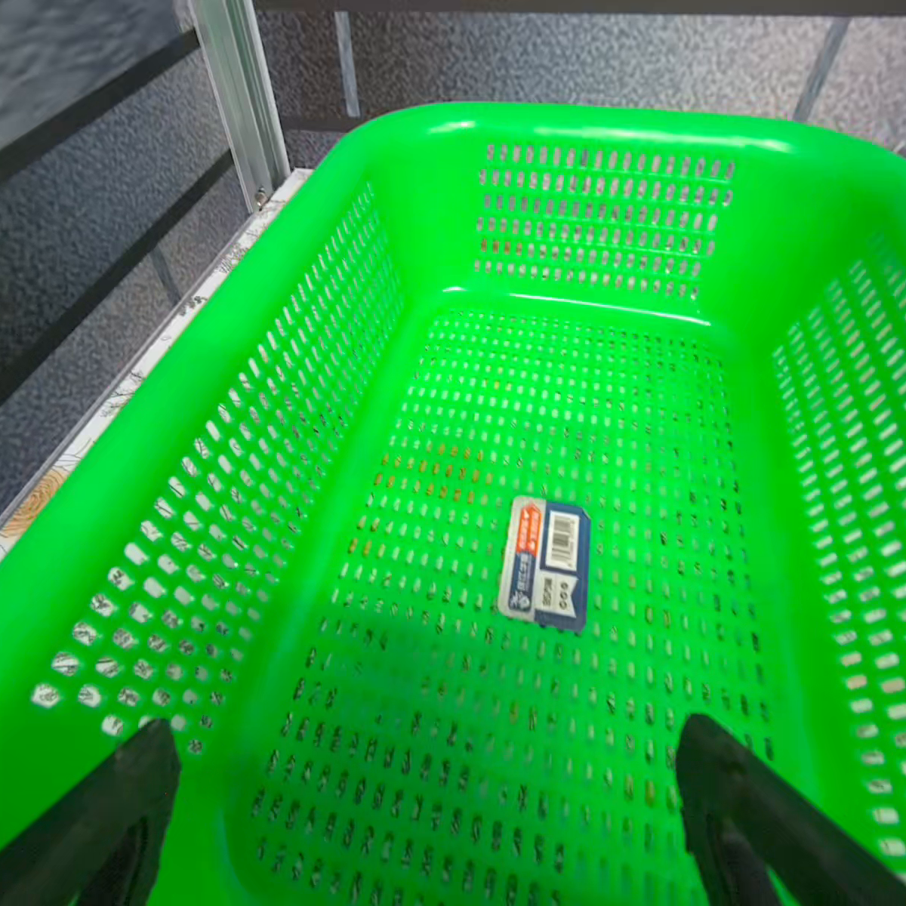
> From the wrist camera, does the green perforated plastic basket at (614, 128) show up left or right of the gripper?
right
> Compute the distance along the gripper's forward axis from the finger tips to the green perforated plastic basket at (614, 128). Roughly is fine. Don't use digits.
twenty-four centimetres
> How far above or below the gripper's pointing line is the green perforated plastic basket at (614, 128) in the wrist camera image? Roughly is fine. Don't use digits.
up: eleven centimetres
